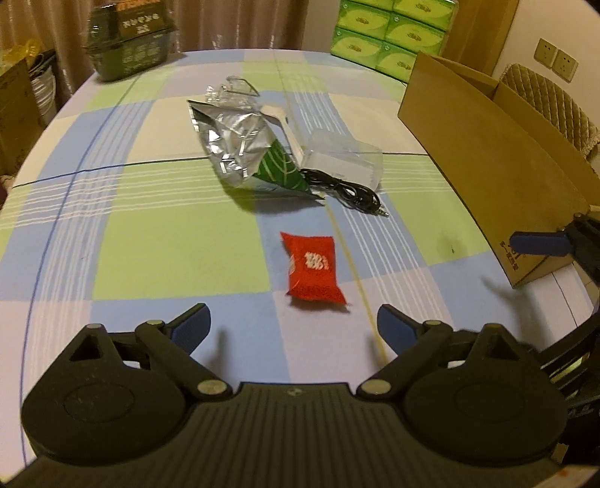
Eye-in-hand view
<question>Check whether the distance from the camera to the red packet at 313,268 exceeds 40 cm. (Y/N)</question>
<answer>N</answer>
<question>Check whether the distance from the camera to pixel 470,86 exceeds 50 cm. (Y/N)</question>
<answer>N</answer>
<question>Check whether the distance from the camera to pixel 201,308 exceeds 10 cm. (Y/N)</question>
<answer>Y</answer>
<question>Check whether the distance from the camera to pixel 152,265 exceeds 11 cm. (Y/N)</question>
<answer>Y</answer>
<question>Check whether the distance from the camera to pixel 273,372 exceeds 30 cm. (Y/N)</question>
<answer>N</answer>
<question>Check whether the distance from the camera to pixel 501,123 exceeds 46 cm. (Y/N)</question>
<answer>N</answer>
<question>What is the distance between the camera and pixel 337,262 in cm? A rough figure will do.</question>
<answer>23 cm</answer>
